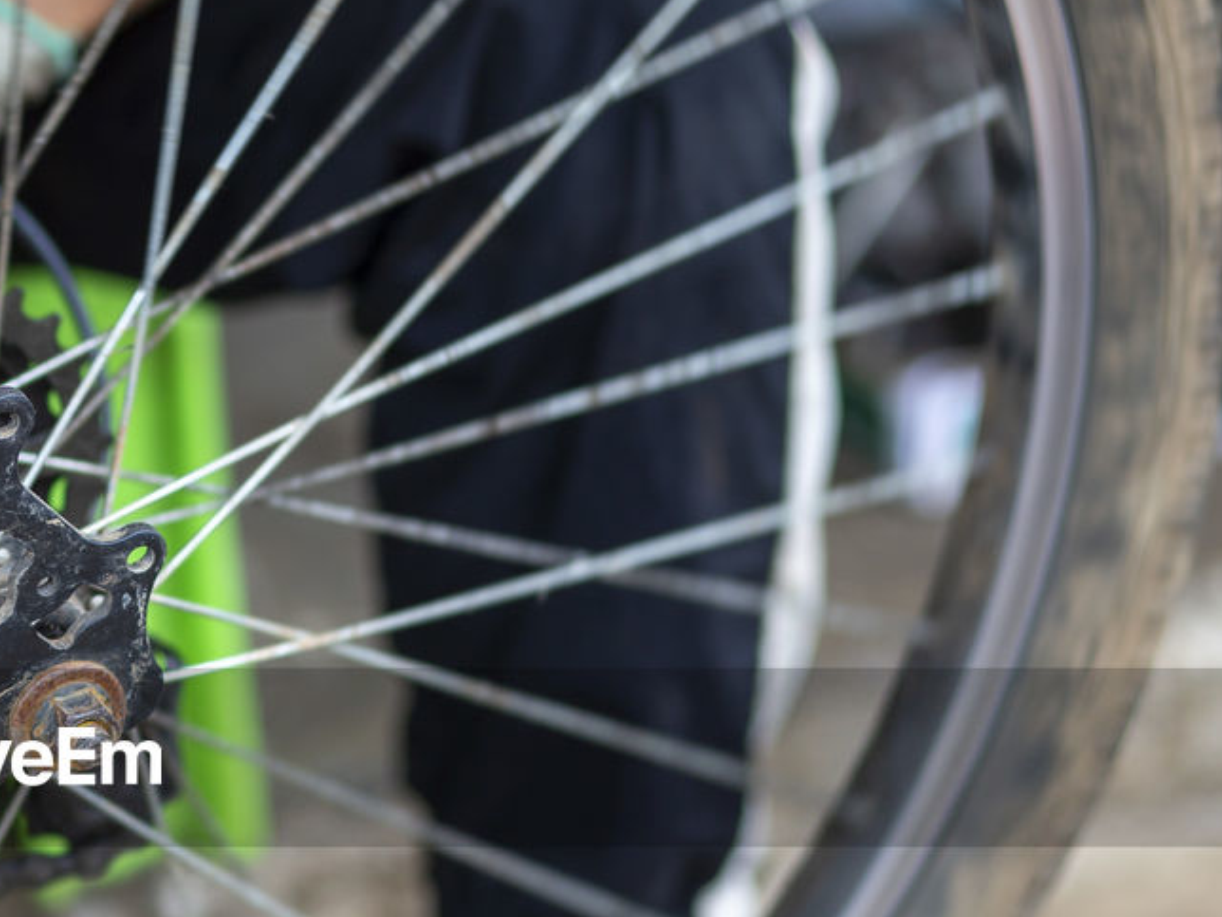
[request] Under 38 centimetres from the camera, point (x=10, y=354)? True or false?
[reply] False
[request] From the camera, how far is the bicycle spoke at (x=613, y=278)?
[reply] 83.3 centimetres
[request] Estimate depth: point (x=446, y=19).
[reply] 87.8 centimetres
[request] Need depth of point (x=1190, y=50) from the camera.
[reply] 76.0 centimetres
